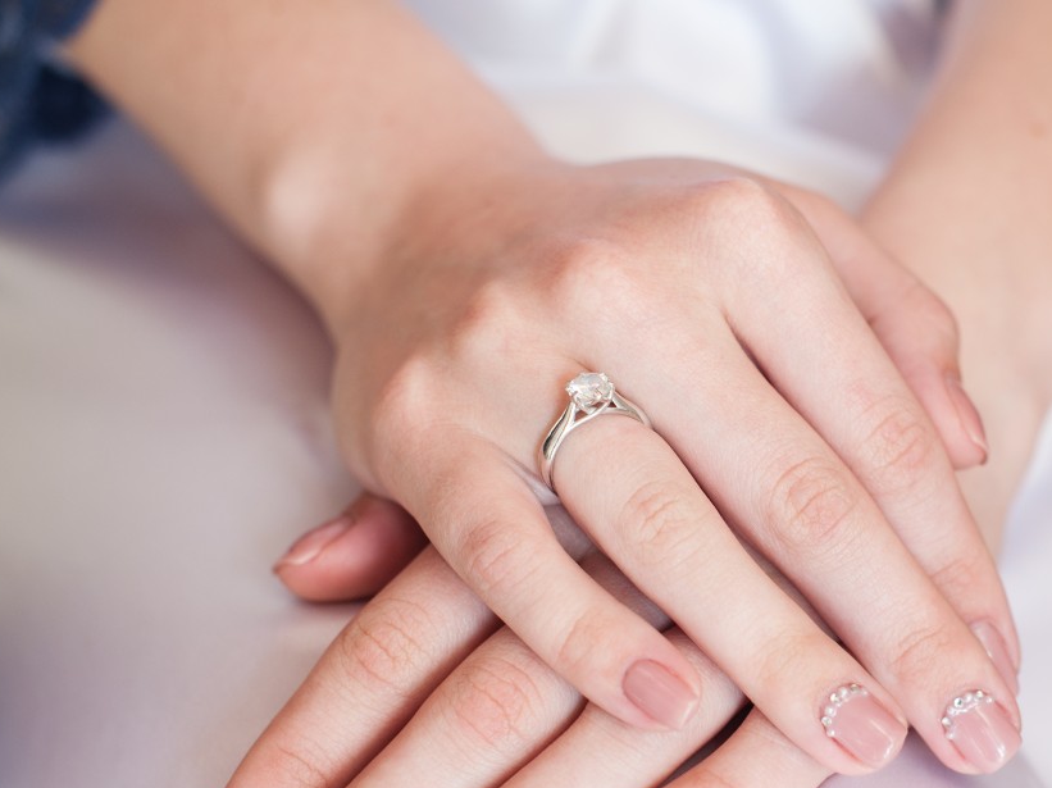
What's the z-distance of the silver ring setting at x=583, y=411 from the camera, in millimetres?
386 mm

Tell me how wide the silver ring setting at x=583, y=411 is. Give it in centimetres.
1.8 cm

